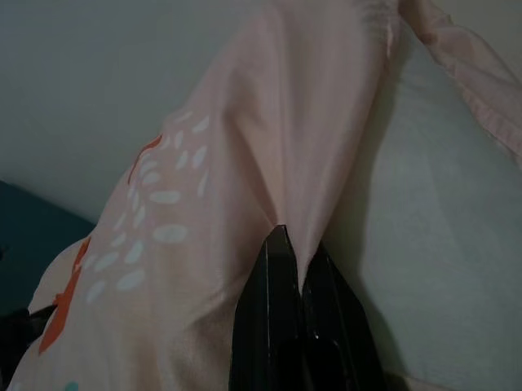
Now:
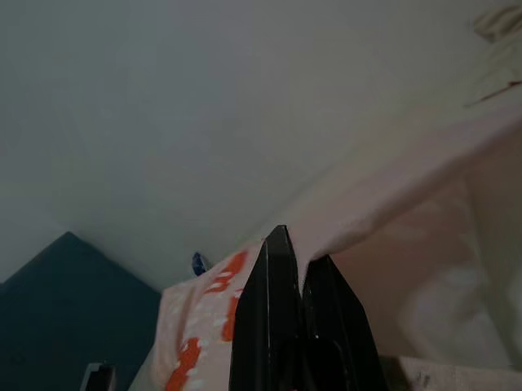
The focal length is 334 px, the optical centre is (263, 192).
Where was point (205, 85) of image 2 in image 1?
out of view
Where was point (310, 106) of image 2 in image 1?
out of view
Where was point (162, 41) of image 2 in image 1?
out of view
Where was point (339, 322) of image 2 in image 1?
on the gripper
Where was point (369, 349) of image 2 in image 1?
on the gripper
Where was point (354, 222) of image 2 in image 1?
moved
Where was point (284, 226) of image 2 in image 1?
on the gripper
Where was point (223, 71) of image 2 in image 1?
out of view
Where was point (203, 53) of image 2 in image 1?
out of view
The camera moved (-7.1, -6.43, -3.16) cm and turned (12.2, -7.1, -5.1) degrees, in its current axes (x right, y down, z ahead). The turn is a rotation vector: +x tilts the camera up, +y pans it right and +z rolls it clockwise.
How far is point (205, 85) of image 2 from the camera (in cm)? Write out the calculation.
In image 1: out of view, so can't triangulate
Depth ~ 86.2 cm
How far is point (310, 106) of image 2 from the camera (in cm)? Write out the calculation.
In image 1: out of view, so can't triangulate
Depth ~ 85.3 cm
